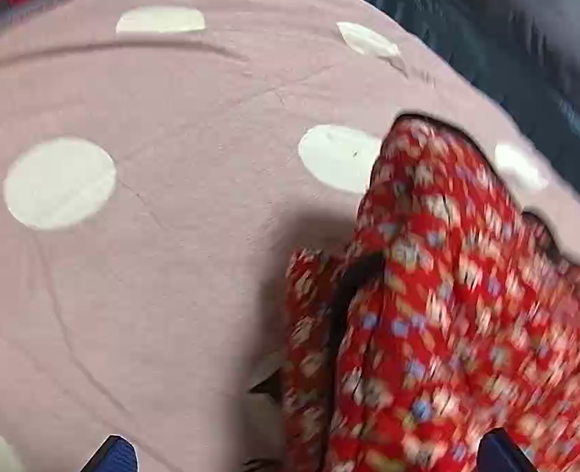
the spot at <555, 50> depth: 31.8 inches
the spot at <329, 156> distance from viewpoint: 14.4 inches
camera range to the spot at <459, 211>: 6.6 inches
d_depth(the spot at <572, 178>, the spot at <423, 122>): 27.7 inches
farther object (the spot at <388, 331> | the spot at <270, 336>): The spot at <270, 336>
